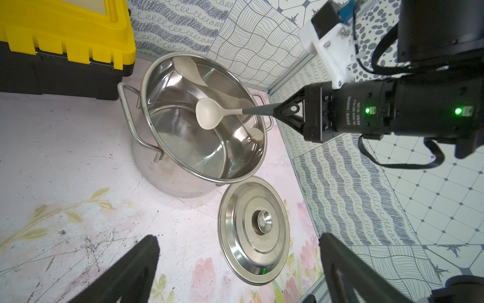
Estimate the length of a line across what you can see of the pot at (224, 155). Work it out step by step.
True span ≈ 24.6 cm
Opposite edges: (172, 53), (219, 185)
Apparent span = √((219 − 172)² + (185 − 53)²) = 140 px
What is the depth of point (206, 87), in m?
0.438
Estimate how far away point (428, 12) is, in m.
0.129
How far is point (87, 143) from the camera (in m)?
0.329
